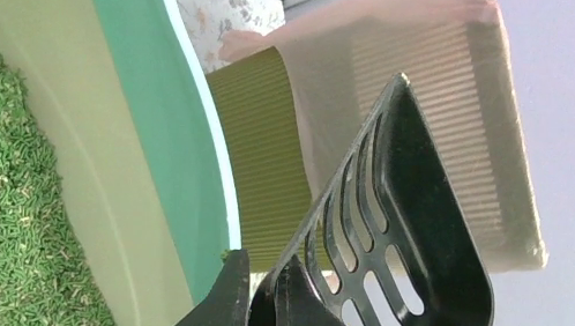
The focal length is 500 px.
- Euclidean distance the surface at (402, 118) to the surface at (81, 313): 25.2 centimetres.
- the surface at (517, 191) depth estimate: 33.0 centimetres.
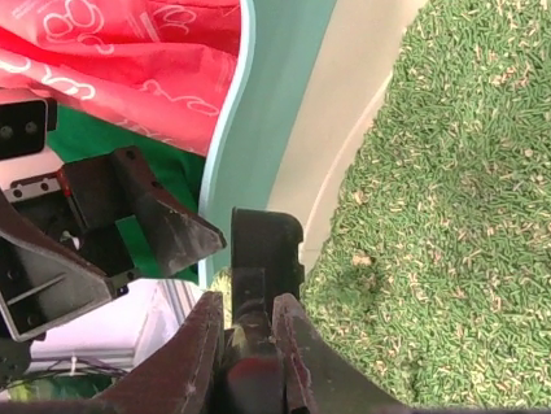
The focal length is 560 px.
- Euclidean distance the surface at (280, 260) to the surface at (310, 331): 8.7 centimetres.
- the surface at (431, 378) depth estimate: 36.6 centimetres.
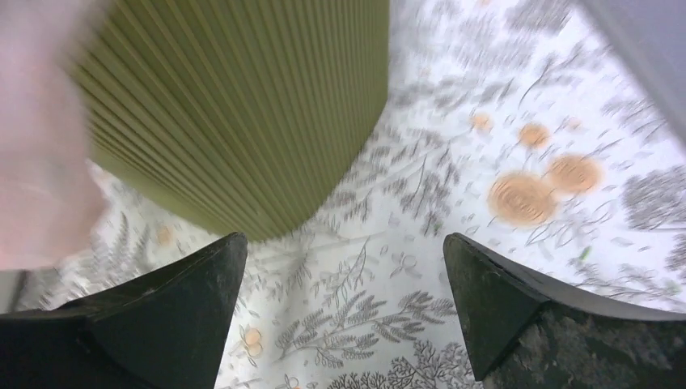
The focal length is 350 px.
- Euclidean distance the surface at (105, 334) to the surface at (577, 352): 8.8 centimetres.
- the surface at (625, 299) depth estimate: 19.0 centimetres.
